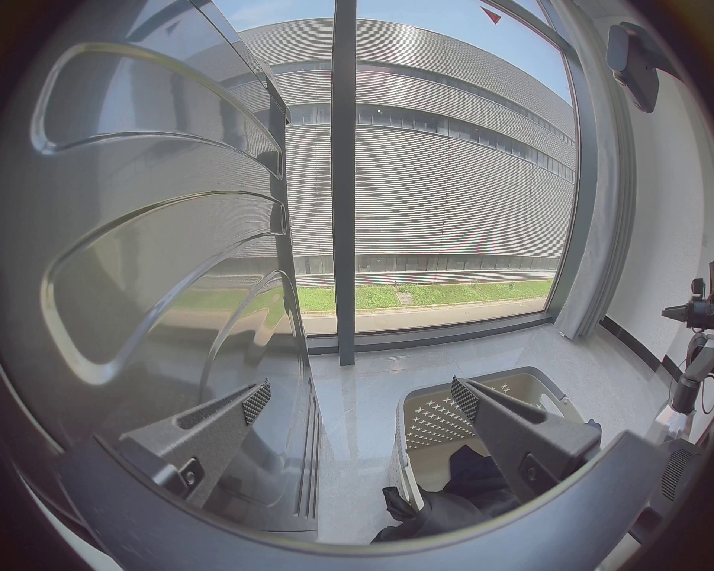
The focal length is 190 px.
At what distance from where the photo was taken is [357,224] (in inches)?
29.17

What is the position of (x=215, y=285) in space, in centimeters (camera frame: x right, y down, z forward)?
(-9.9, 0.0, 11.8)

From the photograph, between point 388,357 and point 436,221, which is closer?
point 436,221

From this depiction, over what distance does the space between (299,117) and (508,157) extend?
91.4 cm

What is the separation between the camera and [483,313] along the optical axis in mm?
1015

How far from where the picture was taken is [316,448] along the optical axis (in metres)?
0.422

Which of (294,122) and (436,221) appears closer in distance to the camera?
(294,122)

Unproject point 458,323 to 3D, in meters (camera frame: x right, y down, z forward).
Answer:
(0.584, 0.219, 1.016)

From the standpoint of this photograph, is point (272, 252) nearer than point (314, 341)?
Yes

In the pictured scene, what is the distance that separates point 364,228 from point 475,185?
0.531 m

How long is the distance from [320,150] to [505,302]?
1262 mm

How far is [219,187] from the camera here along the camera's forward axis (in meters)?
0.115

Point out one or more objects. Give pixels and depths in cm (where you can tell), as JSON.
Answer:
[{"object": "clothes", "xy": [462, 490]}, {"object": "basket", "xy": [427, 419], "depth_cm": 38.0}]

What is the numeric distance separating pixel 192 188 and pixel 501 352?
121.3cm

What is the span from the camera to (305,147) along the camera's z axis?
1.870 ft

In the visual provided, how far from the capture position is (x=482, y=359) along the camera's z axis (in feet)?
2.660

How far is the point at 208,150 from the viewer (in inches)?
3.69

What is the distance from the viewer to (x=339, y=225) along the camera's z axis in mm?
576
